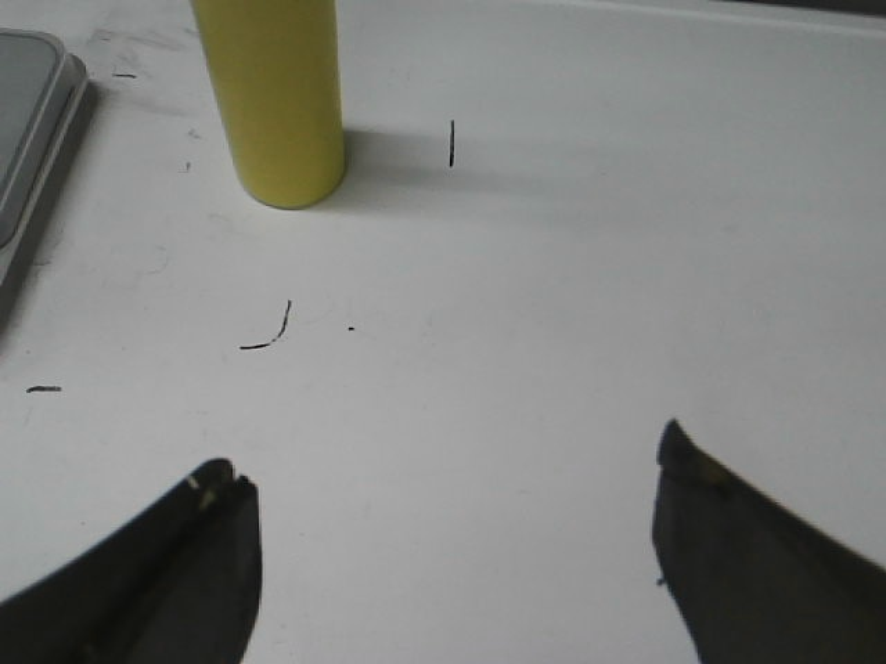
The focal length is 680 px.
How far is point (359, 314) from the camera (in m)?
0.36
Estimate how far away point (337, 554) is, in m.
0.30
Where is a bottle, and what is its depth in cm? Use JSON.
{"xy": [272, 49], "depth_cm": 29.5}
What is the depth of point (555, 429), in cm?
34.0
